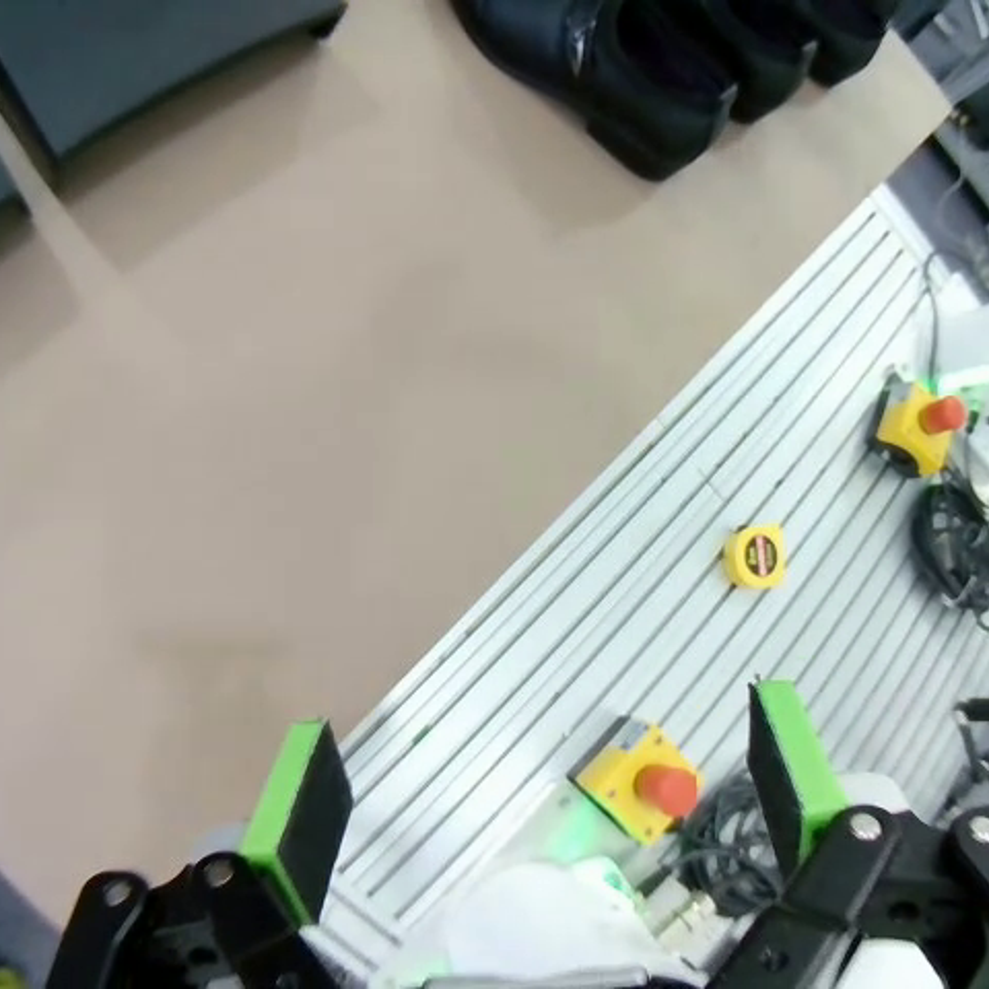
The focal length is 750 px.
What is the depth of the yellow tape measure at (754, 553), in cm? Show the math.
Real size ≈ 5.9 cm
Opposite edges: (754, 524), (754, 588)
Size in the image = 588 − 524 = 64 px
Depth = focal length × real size ÷ size in the image = 750 × 5.9 ÷ 64 = 69.1 cm
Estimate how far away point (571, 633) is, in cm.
61.9
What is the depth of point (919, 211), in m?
2.105
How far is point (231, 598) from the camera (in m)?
0.395
